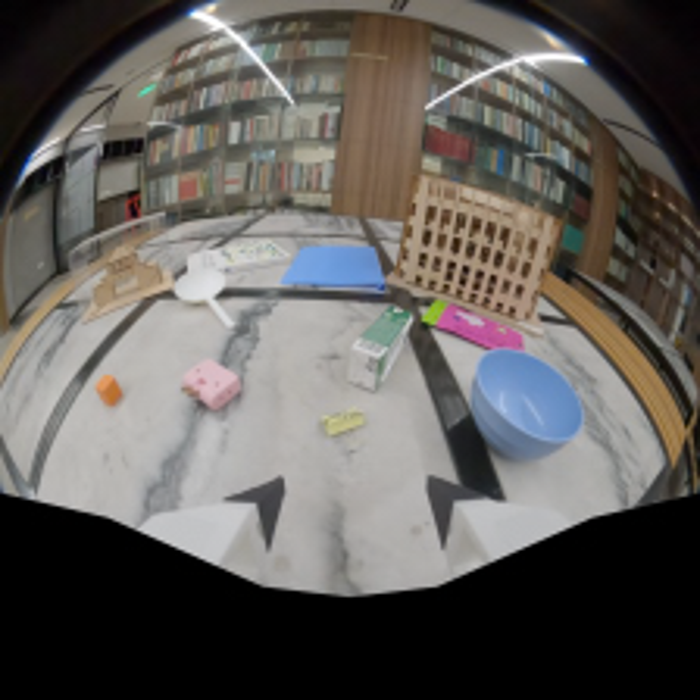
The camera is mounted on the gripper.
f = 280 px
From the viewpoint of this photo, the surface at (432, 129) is 160.5 centimetres away.
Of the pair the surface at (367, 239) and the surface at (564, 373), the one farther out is the surface at (367, 239).
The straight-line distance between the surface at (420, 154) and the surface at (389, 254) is 161.5 centimetres.
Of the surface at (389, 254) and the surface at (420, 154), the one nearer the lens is the surface at (389, 254).
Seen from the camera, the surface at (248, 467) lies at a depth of 23.1 centimetres.
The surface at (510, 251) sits 47.3 centimetres from the camera.
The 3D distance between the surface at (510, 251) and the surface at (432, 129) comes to 202.4 centimetres.
